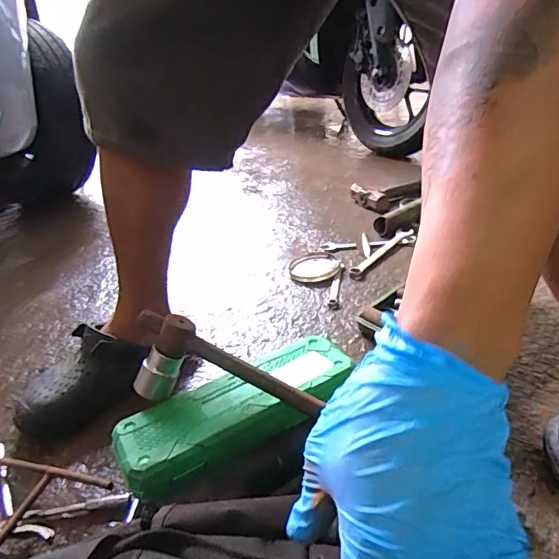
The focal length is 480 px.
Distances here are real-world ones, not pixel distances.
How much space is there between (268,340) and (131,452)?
1.154 feet

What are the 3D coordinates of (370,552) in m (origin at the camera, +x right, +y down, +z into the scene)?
(0.035, 0.106, 0.187)

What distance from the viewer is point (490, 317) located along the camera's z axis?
0.658ft

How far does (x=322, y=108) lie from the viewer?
2326 millimetres

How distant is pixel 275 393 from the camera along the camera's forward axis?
54.9 centimetres

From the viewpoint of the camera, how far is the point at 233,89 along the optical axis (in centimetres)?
49.2

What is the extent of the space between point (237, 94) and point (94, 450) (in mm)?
484

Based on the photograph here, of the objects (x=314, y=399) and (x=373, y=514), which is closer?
(x=373, y=514)

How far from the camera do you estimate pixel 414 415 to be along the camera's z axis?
0.196 metres

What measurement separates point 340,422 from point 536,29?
187mm

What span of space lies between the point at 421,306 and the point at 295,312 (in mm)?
670

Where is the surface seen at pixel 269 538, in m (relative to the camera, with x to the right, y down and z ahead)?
(-0.008, 0.194, 0.362)

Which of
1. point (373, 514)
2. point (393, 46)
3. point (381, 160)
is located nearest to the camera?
point (373, 514)

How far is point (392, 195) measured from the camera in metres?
1.247

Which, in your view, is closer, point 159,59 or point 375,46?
point 159,59

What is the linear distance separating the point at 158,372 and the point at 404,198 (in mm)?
894

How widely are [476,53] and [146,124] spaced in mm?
336

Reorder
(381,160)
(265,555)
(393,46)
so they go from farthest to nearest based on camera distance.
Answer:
(381,160) > (393,46) > (265,555)

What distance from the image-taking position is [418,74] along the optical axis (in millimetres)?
1553

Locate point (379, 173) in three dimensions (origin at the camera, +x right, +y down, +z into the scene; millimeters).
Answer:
(340, -360, 1643)

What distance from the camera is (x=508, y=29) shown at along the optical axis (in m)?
0.207

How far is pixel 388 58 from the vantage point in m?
1.512

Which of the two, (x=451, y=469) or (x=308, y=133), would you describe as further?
(x=308, y=133)
